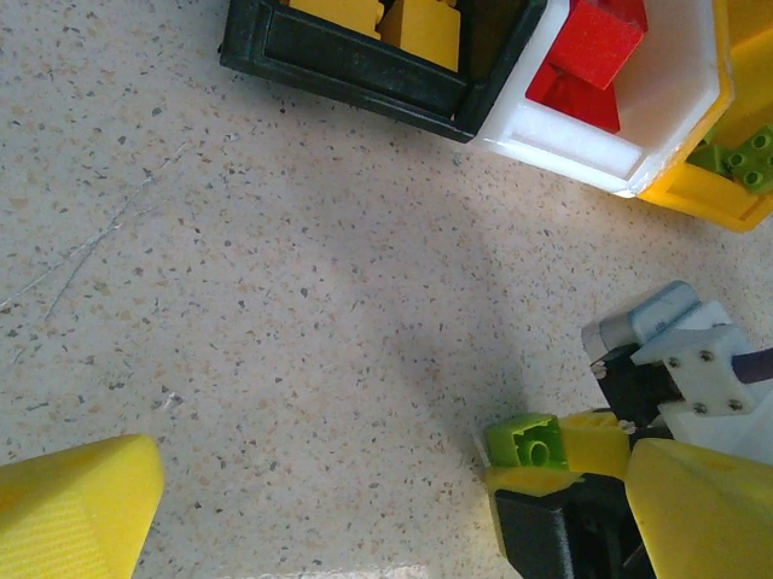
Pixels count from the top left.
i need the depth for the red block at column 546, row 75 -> 25.3 cm
